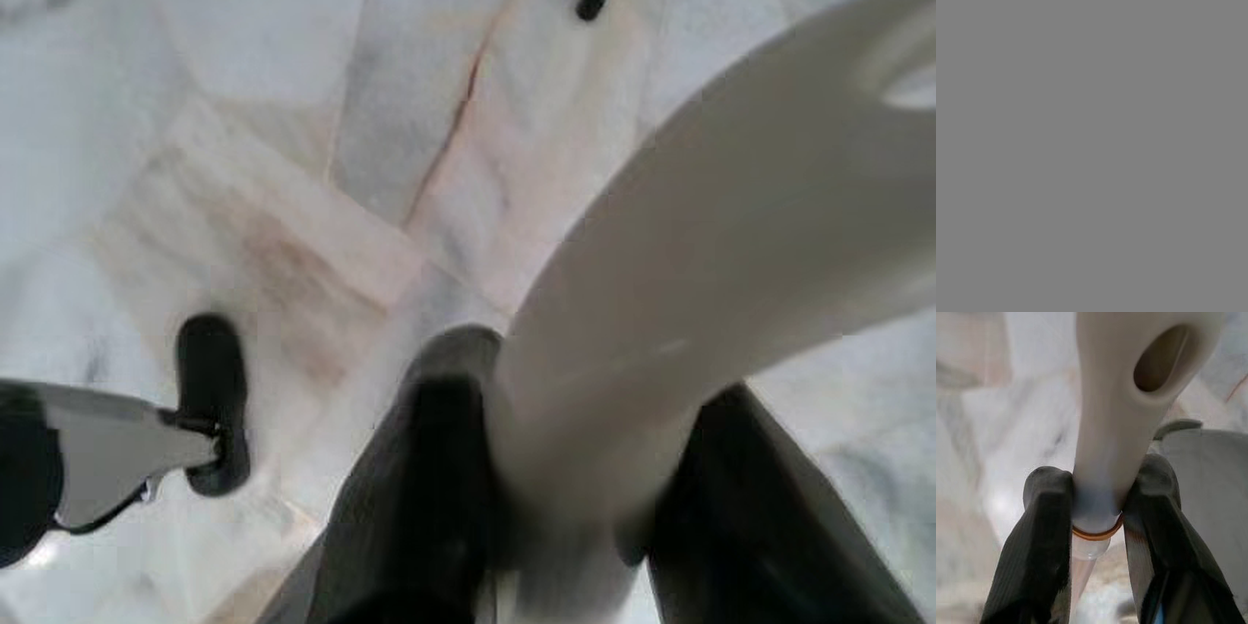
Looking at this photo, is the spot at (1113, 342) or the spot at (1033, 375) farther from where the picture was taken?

the spot at (1033, 375)

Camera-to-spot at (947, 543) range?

66.1 cm

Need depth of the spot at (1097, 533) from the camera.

10.2 cm

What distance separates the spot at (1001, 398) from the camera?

60.9 cm

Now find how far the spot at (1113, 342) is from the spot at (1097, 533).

6.7 cm

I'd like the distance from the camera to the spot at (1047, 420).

61.3 cm

